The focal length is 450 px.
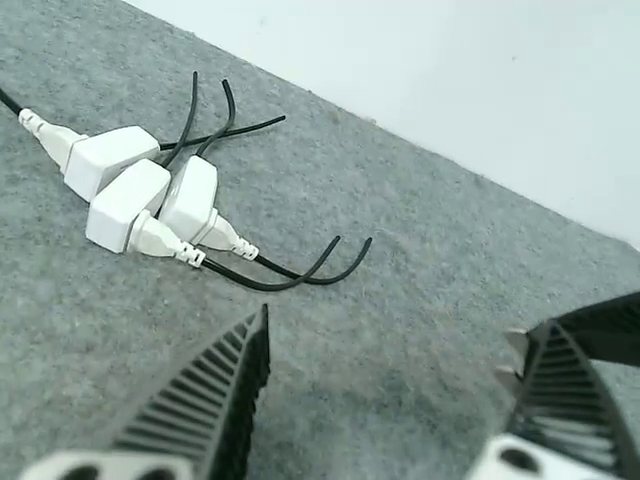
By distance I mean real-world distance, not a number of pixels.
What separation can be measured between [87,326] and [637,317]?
7.57 inches

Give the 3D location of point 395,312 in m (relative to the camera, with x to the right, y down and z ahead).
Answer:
(0.051, 0.043, 0.272)

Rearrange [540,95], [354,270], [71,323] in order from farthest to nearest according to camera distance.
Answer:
[540,95] > [354,270] > [71,323]

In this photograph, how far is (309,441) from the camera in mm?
201

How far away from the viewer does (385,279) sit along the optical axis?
28.6 cm

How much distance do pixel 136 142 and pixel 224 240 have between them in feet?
0.205

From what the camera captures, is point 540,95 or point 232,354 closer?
point 232,354

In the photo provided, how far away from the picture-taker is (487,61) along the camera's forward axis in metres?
0.413

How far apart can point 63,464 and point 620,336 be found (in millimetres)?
143

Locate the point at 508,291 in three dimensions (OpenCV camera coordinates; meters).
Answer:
(0.151, 0.039, 0.347)

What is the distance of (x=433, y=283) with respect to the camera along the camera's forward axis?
308mm

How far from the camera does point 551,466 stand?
0.242 feet

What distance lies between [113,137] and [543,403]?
0.201 meters

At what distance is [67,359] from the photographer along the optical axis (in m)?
0.173

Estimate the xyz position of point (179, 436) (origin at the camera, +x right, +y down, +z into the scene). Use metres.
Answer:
(-0.022, 0.034, 0.078)

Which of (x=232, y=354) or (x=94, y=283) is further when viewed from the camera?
(x=94, y=283)

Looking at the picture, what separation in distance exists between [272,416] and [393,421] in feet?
0.219

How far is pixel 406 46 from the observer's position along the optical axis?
40.7cm

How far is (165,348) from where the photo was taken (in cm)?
19.2

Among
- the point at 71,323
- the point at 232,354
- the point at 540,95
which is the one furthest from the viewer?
the point at 540,95

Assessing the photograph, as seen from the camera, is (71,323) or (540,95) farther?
(540,95)

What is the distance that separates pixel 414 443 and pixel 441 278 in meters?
0.123

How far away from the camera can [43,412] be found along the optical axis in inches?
6.32
